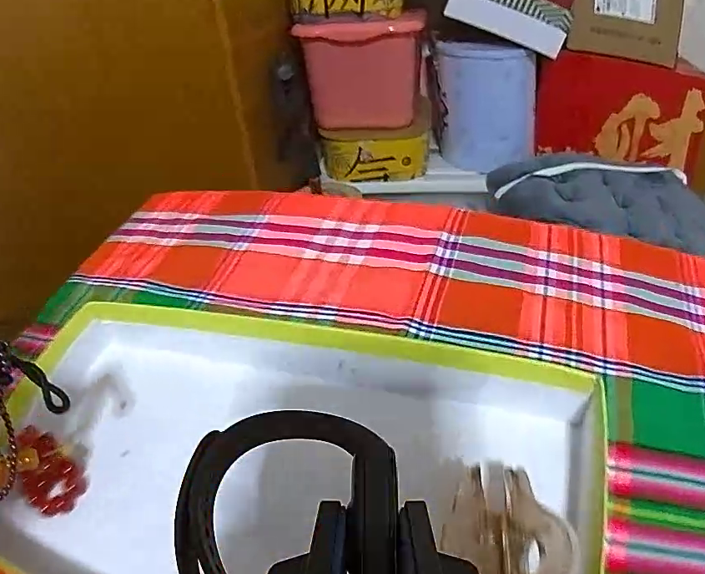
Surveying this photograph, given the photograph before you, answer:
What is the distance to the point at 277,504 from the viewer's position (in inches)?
7.95

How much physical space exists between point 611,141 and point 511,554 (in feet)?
3.48

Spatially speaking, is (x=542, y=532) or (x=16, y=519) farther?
(x=16, y=519)

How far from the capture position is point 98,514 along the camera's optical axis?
0.20 meters

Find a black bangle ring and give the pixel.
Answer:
[238,490]

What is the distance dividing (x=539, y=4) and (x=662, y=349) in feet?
2.55

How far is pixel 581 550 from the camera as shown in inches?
6.11

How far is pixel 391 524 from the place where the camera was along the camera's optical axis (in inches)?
3.93

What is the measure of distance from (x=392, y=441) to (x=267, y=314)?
118mm

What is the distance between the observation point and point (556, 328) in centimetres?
26.9

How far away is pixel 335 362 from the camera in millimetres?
243

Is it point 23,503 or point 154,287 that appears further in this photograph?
point 154,287

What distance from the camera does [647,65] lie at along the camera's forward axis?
854mm

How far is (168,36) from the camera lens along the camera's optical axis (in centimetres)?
60.2

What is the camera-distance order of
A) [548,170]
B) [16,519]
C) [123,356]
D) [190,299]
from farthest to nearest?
[548,170]
[190,299]
[123,356]
[16,519]

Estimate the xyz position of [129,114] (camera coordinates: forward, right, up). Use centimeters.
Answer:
(67.8, -32.2, 26.7)

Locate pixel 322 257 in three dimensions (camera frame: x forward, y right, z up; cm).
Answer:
(33.5, -1.9, 1.9)

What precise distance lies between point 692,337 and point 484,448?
0.511 feet
